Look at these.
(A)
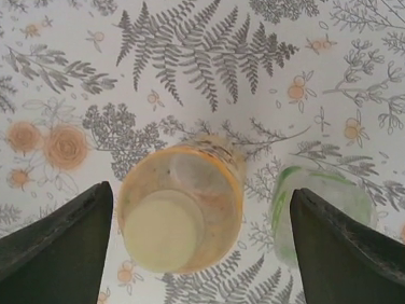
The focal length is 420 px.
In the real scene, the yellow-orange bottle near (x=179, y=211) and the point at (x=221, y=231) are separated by 37 millimeters, point to point.
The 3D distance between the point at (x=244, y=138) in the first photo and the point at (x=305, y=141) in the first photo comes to 53 millimeters.
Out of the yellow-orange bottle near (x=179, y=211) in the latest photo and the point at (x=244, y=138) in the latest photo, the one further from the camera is the point at (x=244, y=138) in the latest photo.
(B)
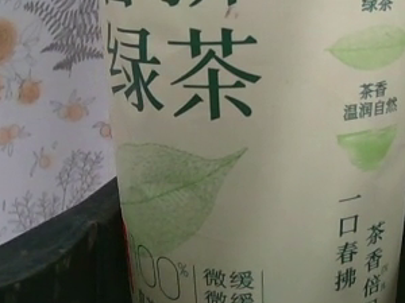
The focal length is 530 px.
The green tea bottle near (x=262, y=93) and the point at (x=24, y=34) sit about 395 millimeters from each other.
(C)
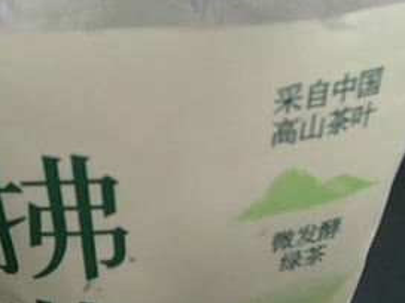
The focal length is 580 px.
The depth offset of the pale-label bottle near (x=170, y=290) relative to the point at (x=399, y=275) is -371 millimeters.
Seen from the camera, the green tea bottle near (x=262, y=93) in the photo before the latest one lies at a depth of 75 millimeters.
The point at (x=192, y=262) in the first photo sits 181 millimeters from the camera.
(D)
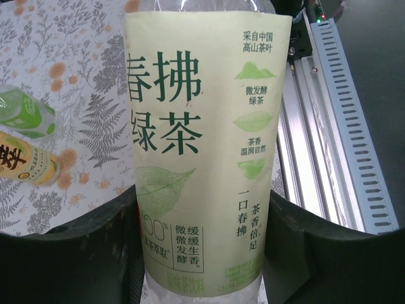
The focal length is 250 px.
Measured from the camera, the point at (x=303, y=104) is 396 millimeters away.
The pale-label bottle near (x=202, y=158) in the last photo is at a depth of 78 millimeters.
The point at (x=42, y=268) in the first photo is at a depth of 87 millimeters.
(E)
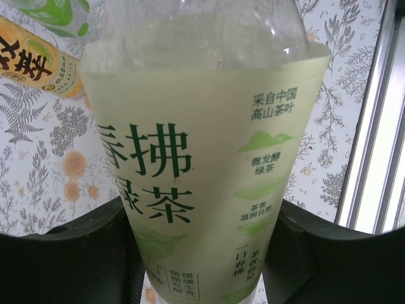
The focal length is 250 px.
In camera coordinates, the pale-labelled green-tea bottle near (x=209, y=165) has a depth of 61 millimeters.
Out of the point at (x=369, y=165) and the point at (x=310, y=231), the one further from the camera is the point at (x=369, y=165).
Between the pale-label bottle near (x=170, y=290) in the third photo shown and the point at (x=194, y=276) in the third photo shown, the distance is 3 millimeters.
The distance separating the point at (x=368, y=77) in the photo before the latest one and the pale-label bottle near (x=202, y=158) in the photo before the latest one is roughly 426 millimeters.
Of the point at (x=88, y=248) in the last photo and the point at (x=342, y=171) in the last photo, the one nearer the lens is the point at (x=88, y=248) in the last photo.
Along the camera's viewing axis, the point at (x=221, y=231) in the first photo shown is 197 millimeters out.
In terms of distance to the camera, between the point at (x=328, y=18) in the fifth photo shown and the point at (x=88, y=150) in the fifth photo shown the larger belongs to the point at (x=88, y=150) in the fifth photo shown.
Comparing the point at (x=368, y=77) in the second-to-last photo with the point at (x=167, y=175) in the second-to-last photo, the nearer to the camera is the point at (x=167, y=175) in the second-to-last photo.
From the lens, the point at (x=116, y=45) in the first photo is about 376 millimeters away.
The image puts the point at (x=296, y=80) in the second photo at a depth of 74 millimeters.
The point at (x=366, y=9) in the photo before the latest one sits 428 millimeters from the camera.
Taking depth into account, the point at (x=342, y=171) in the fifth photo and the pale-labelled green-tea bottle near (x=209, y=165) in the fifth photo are 301 millimeters apart.
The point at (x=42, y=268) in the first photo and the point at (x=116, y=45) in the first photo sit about 316 millimeters from each other.
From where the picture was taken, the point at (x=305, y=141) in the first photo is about 364 millimeters away.
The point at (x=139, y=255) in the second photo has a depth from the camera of 100 millimeters.
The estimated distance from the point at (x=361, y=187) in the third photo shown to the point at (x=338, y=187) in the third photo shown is 3 millimeters.
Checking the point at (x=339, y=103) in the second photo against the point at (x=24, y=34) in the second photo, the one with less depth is the point at (x=339, y=103) in the second photo.
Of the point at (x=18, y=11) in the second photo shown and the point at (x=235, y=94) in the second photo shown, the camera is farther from the point at (x=18, y=11) in the second photo shown.
